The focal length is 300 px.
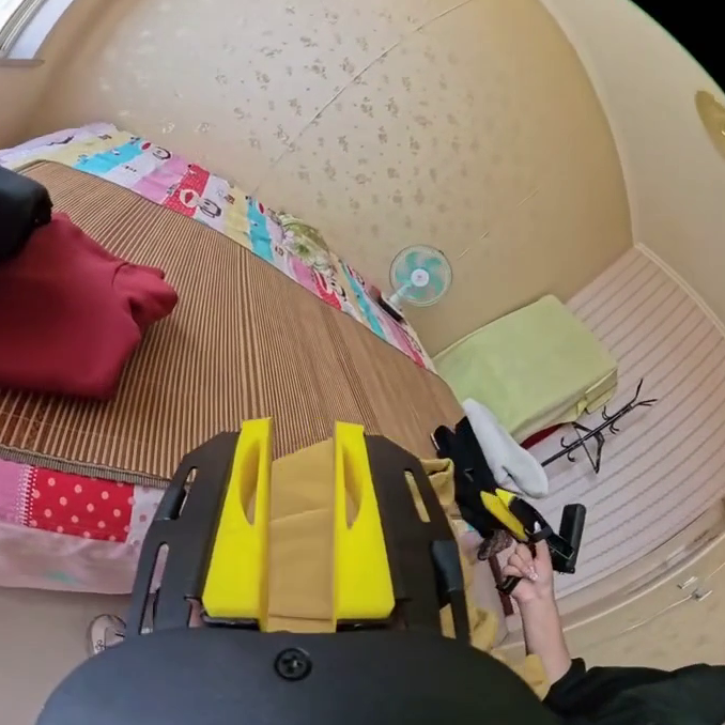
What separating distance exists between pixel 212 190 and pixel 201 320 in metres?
0.990

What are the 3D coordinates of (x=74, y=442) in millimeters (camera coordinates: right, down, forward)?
(-303, 68, 214)

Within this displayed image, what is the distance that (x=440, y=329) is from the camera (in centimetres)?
253.9

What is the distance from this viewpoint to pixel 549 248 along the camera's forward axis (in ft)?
7.312

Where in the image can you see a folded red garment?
(47, 311)

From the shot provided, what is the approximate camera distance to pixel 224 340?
0.531m

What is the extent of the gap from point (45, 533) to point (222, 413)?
11.50 inches

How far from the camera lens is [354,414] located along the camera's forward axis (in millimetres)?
726

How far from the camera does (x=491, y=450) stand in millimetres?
897

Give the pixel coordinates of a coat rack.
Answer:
(598, 433)

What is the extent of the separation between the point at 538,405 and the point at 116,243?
8.485ft

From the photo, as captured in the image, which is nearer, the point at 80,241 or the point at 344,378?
the point at 80,241

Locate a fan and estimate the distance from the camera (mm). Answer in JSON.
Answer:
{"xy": [418, 275], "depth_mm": 1798}

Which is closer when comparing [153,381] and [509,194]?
[153,381]

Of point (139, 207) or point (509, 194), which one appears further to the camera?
point (509, 194)

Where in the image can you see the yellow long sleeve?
(301,538)

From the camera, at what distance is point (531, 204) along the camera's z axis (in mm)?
1940

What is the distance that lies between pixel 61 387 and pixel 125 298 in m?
0.139

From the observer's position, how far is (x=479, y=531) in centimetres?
88.9

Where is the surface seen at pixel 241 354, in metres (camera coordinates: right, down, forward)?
(-0.228, -0.021, 0.543)

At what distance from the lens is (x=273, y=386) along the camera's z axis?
55.1cm

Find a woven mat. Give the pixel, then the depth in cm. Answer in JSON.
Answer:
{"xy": [237, 333], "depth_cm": 58.2}
